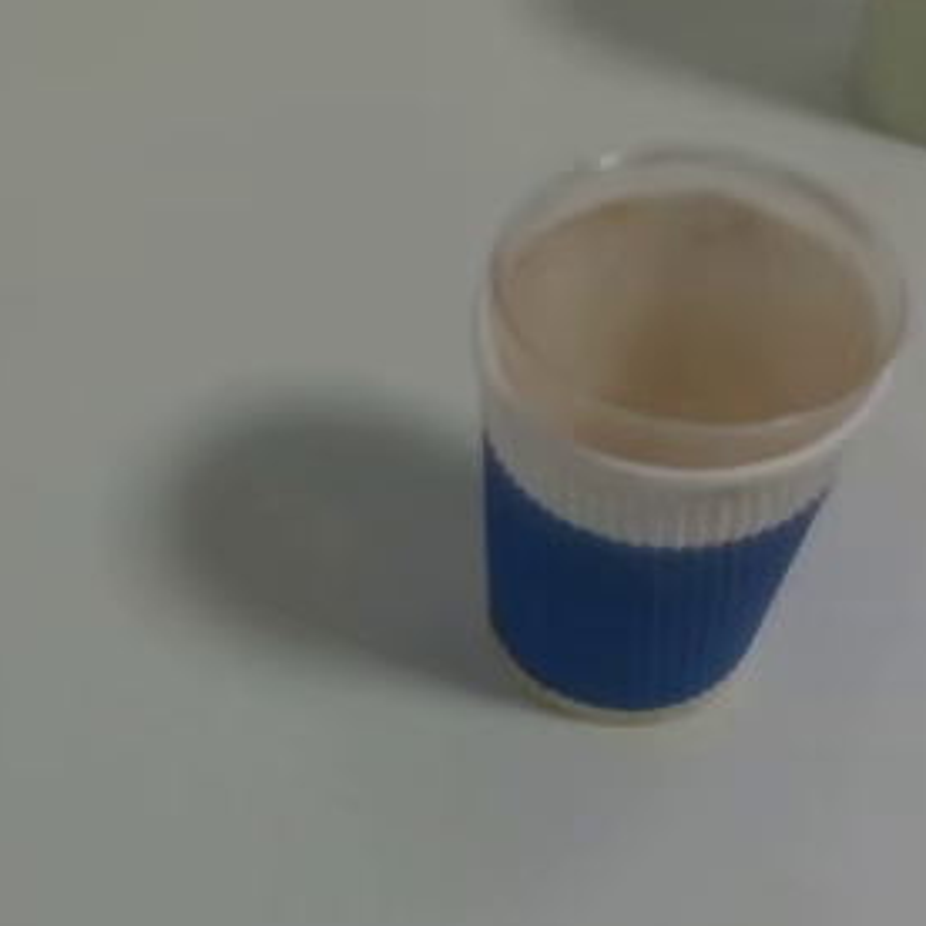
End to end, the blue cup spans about 0.069 metres.
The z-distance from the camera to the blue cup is 0.230 metres.
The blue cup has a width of 0.044 metres.
